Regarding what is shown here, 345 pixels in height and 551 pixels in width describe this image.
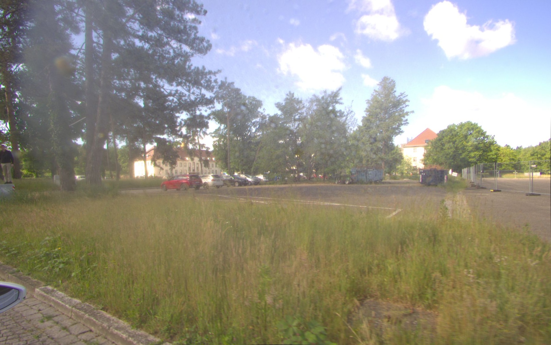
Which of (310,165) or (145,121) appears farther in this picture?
(310,165)

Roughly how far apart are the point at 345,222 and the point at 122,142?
284 feet

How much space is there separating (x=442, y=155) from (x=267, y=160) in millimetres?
50264

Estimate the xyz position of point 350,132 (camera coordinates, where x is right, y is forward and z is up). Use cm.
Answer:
(851, 3221, 501)

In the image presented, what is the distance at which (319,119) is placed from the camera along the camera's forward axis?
101 ft

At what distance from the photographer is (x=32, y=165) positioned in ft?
127

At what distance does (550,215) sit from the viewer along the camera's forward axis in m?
9.72

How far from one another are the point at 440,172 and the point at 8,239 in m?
30.5

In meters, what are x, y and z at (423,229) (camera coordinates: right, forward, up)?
(2.30, 4.41, -0.77)

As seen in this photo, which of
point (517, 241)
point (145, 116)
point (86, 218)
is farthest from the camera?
point (145, 116)

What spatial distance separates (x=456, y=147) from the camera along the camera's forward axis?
6573cm

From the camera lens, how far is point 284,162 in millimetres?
34296

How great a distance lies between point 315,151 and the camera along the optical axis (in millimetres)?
30939

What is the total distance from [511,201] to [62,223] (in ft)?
59.6

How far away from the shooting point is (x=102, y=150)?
16075 millimetres

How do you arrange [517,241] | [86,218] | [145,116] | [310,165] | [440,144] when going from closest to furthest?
[517,241] → [86,218] → [145,116] → [310,165] → [440,144]

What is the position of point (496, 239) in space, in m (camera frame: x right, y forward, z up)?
(3.92, 5.00, -1.06)

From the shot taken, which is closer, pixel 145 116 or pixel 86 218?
pixel 86 218

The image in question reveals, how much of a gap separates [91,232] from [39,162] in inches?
1693

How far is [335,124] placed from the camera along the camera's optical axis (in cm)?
3046

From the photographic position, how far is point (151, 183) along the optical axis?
36.4 meters

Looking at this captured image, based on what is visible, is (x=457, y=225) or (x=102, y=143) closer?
(x=457, y=225)

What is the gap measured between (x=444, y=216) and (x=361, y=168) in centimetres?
2668
